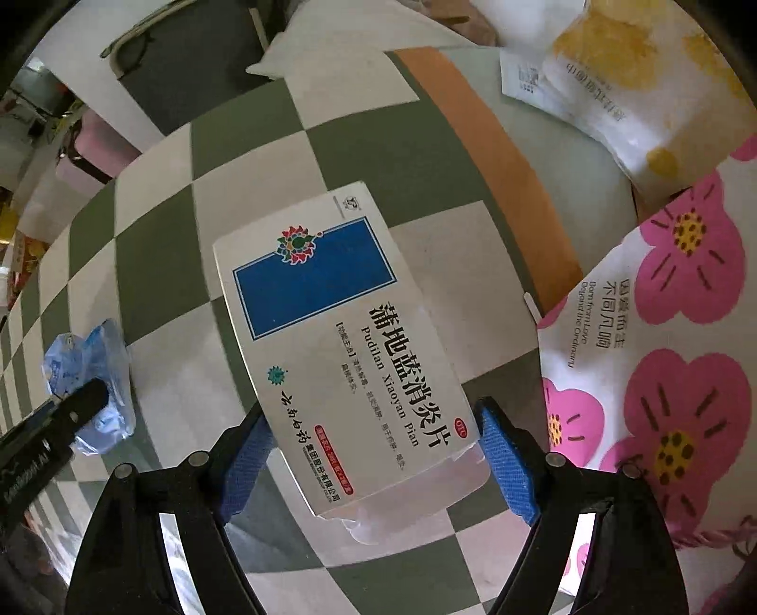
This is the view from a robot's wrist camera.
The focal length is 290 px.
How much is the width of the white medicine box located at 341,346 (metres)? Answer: Looks like 0.071 m.
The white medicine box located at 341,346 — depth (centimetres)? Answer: It's 10.5 cm away.
